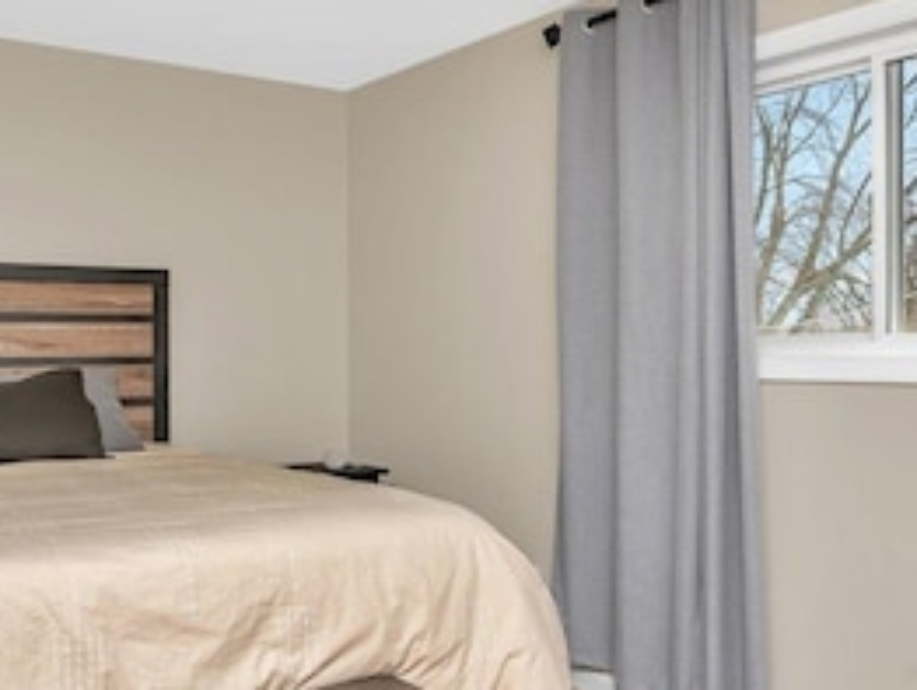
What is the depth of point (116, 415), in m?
3.99
